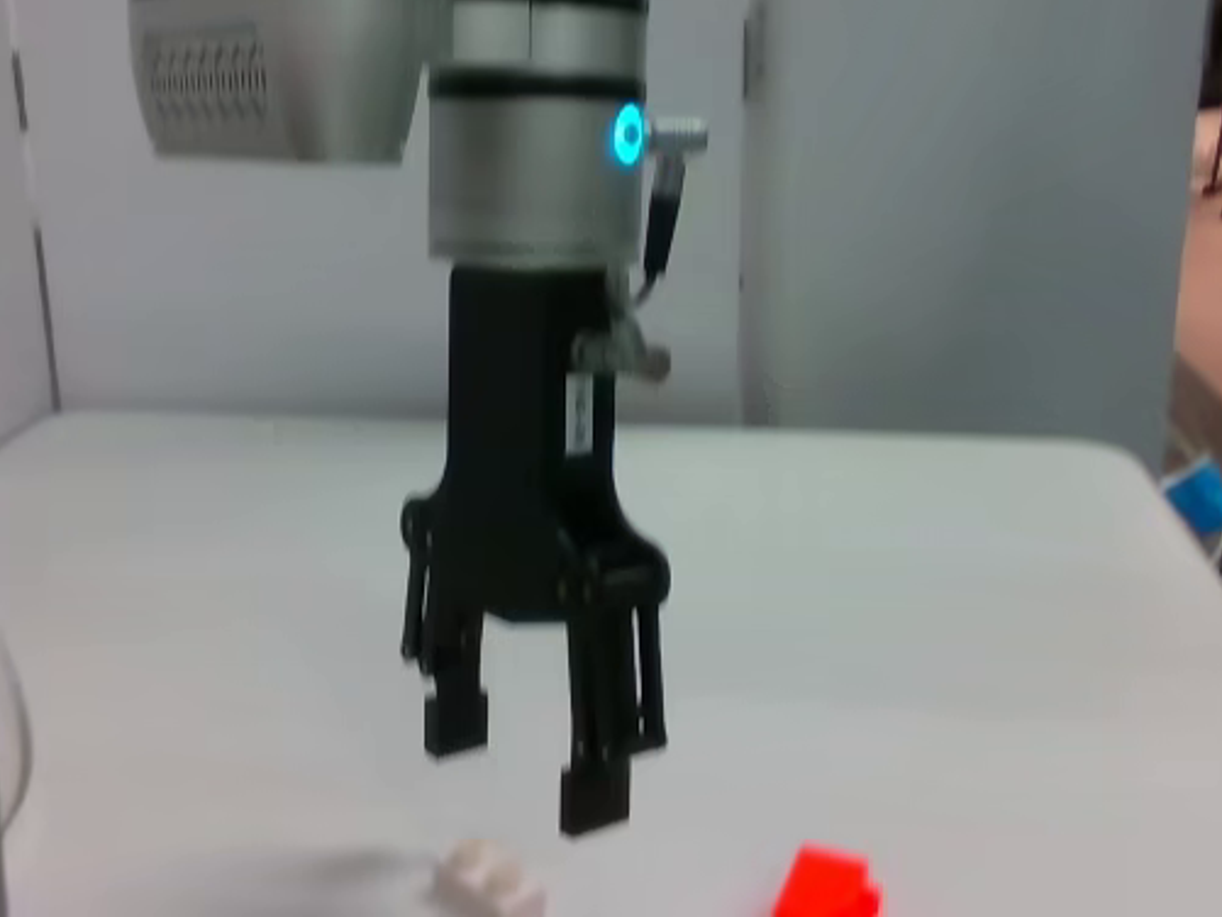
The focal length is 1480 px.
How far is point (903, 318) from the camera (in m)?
0.831
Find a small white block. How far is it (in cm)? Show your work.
Position in the image: (476, 867)
Edge pixels: (435, 879), (530, 879)
Span in the image = 530 − 435 = 95 px
Actual span ≈ 2.7 cm
Distance from the camera = focal length × actual span ÷ span in the image = 1480 × 2.7 ÷ 95 = 42.1 cm
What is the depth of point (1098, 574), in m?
0.612
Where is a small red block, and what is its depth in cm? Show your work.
Position in the image: (828, 881)
Edge pixels: (786, 881), (869, 881)
Span in the image = 869 − 786 = 83 px
Actual span ≈ 2.2 cm
Distance from the camera = focal length × actual span ÷ span in the image = 1480 × 2.2 ÷ 83 = 39.2 cm
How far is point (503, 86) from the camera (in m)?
0.313
